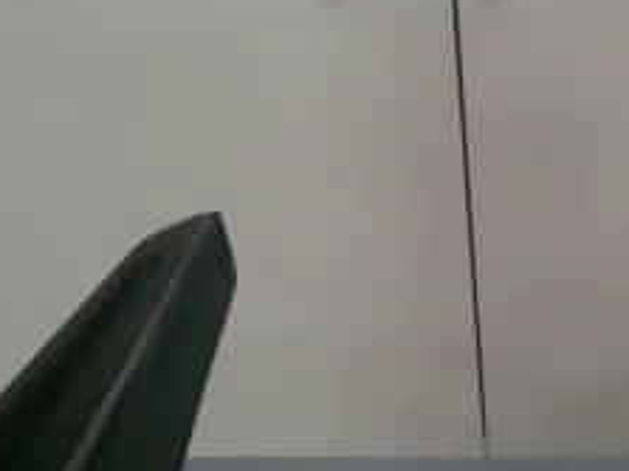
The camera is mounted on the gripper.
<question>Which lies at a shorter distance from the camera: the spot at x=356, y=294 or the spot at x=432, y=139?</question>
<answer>spot at x=432, y=139</answer>
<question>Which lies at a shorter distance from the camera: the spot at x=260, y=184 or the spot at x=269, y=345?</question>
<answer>spot at x=260, y=184</answer>
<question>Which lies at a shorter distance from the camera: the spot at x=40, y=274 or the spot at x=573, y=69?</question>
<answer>spot at x=573, y=69</answer>
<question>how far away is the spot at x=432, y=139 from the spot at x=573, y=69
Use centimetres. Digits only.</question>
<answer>8.9</answer>
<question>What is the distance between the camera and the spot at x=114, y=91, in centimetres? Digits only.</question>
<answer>53.5</answer>
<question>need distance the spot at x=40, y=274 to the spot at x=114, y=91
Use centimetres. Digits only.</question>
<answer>16.3</answer>
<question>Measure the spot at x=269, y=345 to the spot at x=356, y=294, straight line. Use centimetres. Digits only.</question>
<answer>8.4</answer>
